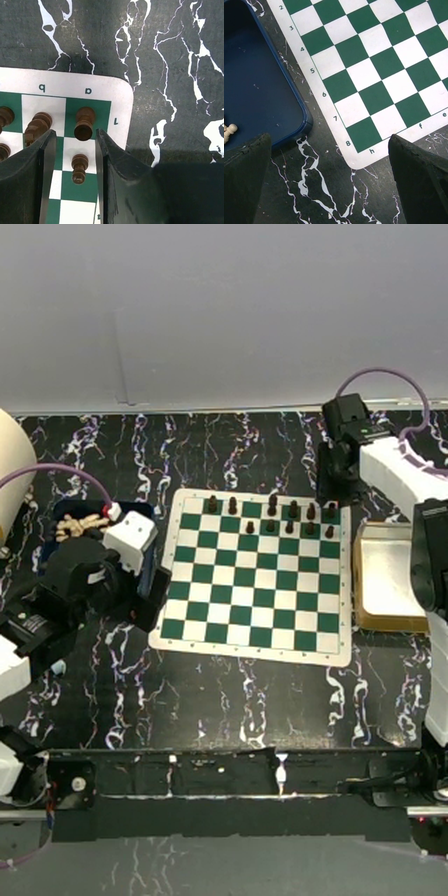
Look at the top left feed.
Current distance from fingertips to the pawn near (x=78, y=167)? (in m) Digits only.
0.049
